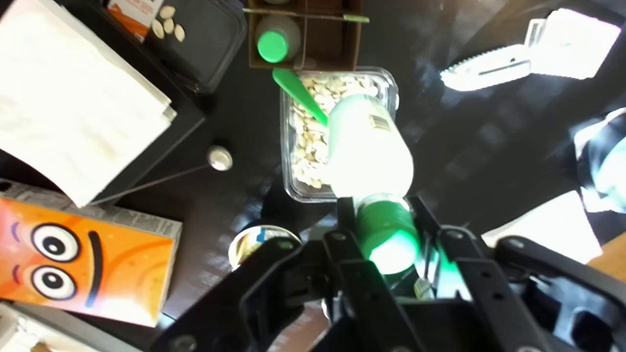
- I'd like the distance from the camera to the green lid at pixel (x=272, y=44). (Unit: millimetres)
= 318
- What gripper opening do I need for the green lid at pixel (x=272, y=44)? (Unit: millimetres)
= 27
